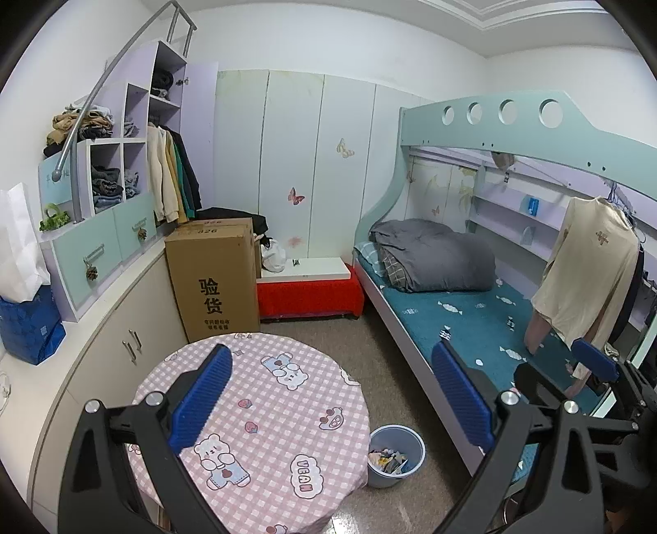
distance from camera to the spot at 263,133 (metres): 1.53
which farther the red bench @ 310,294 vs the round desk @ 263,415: red bench
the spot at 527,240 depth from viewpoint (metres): 1.46
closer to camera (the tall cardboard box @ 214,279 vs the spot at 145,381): spot at 145,381
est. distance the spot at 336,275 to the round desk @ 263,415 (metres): 1.38
